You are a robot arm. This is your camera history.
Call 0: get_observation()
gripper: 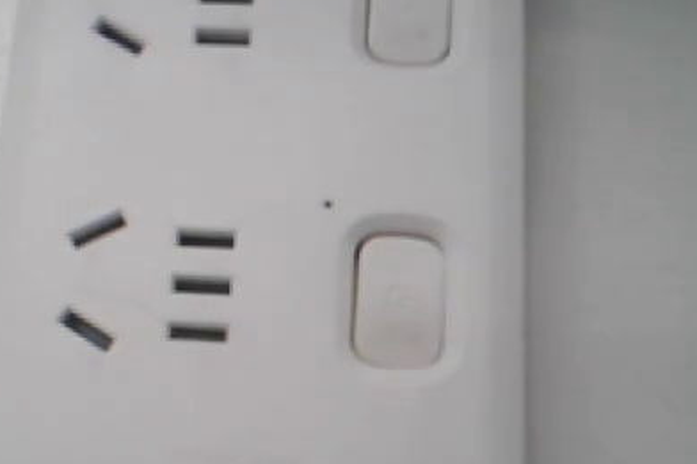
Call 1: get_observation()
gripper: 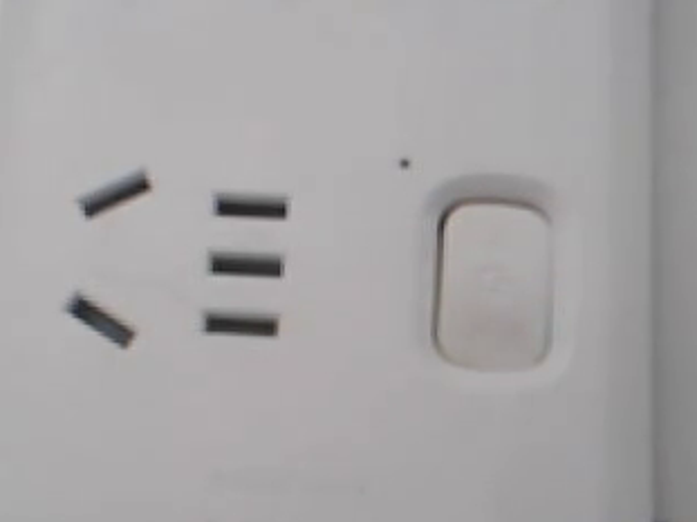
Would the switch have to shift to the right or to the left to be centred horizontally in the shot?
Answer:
left
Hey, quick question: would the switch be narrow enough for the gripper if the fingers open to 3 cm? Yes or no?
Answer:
Yes
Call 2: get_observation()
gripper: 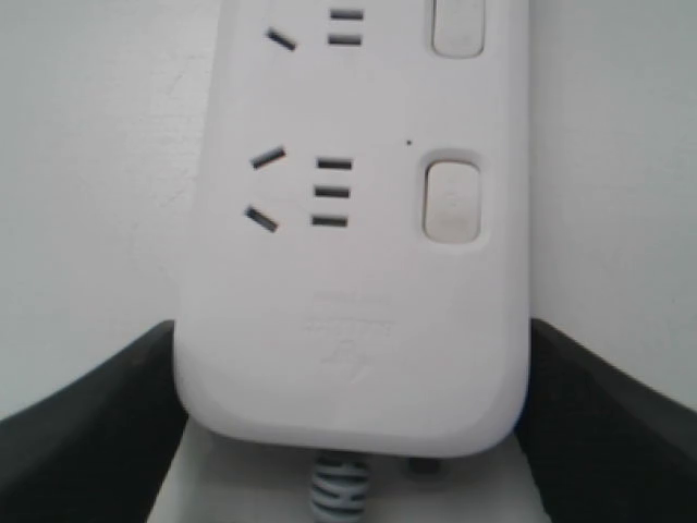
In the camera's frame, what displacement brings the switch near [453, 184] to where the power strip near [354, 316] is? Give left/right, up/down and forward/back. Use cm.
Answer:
2.1 left, 2.6 down, 0.8 back
